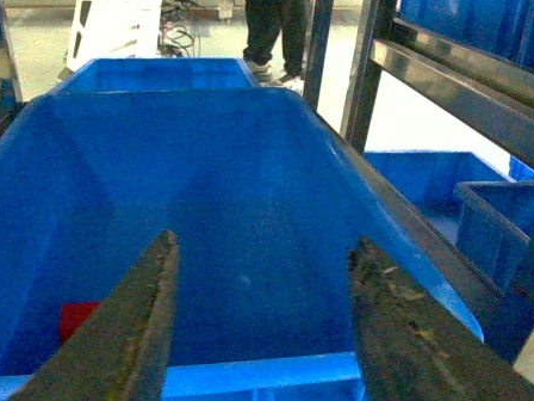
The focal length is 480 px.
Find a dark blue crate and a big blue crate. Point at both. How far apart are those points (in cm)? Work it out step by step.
Dark blue crate: pixel (135, 74), depth ≈ 105.9 cm
Big blue crate: pixel (267, 207), depth ≈ 65.6 cm
Offset in the image plane ≈ 34.4 cm
Depth offset = 105.9 - 65.6 = 40.3 cm
Total distance = √(offset in the image plane² + depth offset²) = √(34.4² + 40.3²) = 53.0 cm
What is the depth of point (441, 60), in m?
0.803
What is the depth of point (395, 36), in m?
0.959
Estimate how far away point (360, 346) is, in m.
0.092
